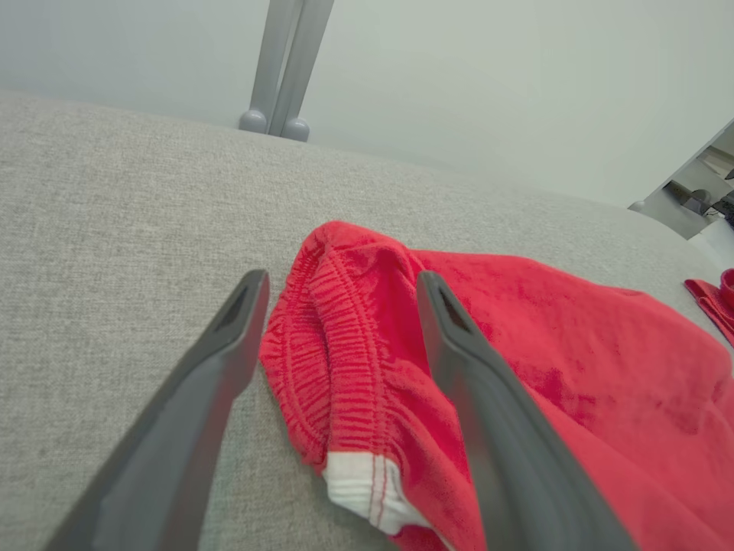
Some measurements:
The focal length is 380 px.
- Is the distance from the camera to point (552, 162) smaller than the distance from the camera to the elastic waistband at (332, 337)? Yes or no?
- No
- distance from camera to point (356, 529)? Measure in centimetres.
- 12.7 centimetres
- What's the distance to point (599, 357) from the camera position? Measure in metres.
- 0.135 metres
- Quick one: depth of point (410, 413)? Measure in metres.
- 0.112 metres
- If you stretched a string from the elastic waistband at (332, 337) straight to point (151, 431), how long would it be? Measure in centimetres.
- 7.6 centimetres
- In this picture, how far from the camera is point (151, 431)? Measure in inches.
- 2.3 inches
